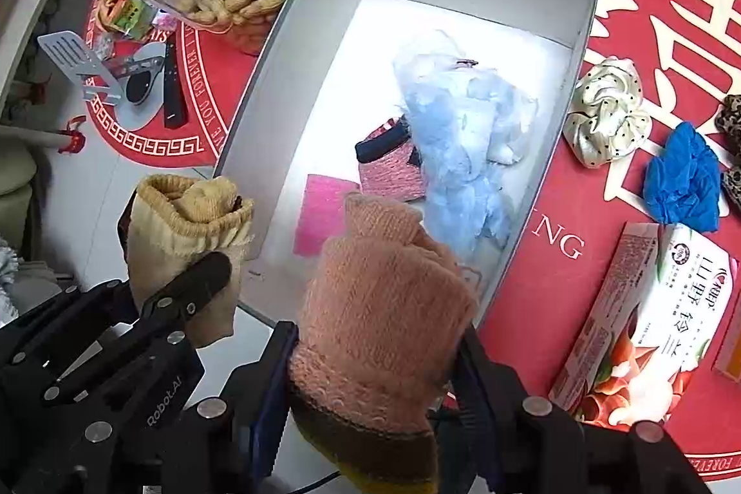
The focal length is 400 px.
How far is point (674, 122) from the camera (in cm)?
24.6
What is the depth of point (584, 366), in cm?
22.5
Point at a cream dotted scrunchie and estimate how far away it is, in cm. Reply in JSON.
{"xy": [608, 115], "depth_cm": 21.2}
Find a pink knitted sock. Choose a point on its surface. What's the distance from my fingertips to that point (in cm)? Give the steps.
Where the fingertips would meet: at (375, 341), depth ≈ 12.9 cm
Pink knitted sock: at (383, 308), depth ≈ 10.0 cm
Forward = object depth - fingertip depth = 10.0 - 12.9 = -2.9 cm
Right of the fingertips ≈ 0.2 cm
Down from the fingertips ≈ -1.7 cm
Straight-line distance = √(forward² + right² + down²) = √((-2.9)² + 0.2² + (-1.7)²) = 3.4 cm
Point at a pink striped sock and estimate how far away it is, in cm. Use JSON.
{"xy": [389, 167], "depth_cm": 27.6}
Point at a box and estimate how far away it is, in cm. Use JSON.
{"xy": [267, 76], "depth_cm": 26.1}
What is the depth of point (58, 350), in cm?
12.5
